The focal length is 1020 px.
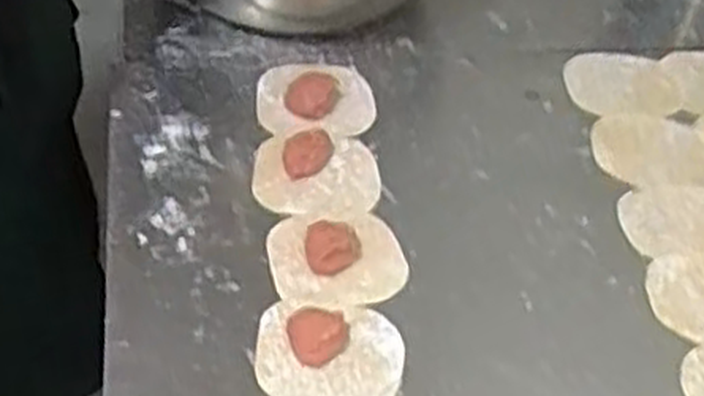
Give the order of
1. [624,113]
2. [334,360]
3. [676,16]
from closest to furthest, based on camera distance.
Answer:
[334,360] → [624,113] → [676,16]

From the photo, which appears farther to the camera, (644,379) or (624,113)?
(624,113)

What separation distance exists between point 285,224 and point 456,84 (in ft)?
0.66

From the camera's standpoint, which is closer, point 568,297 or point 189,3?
point 568,297

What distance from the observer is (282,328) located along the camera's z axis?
0.60 metres

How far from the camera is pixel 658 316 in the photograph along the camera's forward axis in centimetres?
64.3

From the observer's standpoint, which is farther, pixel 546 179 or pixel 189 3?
pixel 189 3

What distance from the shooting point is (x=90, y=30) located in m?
0.87

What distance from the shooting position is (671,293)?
65.8 centimetres

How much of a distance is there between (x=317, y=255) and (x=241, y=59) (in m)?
0.21

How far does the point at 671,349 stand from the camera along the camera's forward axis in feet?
2.06

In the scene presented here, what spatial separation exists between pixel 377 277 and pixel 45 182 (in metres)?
0.30

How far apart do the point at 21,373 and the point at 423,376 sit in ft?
1.42

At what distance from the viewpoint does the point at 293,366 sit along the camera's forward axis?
0.59 meters

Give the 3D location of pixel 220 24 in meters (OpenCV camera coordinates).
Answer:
(-0.102, -0.134, 0.790)

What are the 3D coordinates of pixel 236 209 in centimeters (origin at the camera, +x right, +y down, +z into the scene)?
(-7.6, 0.8, 66.7)

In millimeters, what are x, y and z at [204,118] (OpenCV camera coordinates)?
(-103, -56, 712)

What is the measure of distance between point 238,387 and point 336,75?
0.27 meters

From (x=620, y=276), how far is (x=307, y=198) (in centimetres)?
20.8

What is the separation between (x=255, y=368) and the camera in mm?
583

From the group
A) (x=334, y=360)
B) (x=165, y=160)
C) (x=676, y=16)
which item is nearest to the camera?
(x=334, y=360)

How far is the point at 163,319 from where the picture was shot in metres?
0.60

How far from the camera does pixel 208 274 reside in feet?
2.06
